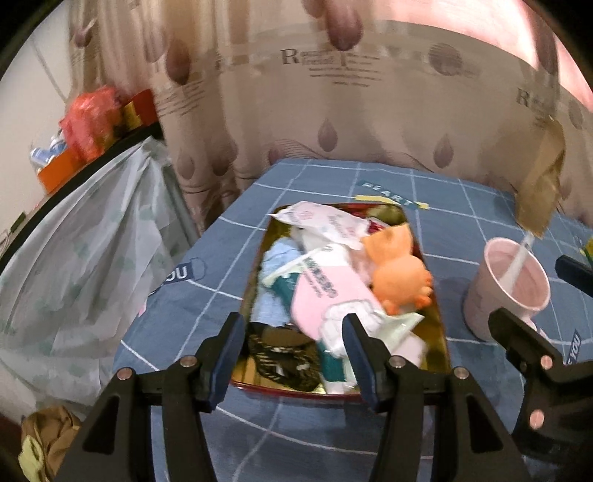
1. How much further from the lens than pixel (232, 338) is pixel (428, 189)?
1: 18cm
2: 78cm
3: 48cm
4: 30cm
4
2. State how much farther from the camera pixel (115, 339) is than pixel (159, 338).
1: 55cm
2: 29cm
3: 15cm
2
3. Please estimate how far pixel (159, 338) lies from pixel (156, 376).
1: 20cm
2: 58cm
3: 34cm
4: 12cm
1
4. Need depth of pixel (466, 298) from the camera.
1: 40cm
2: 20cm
2
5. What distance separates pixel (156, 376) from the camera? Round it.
7cm.
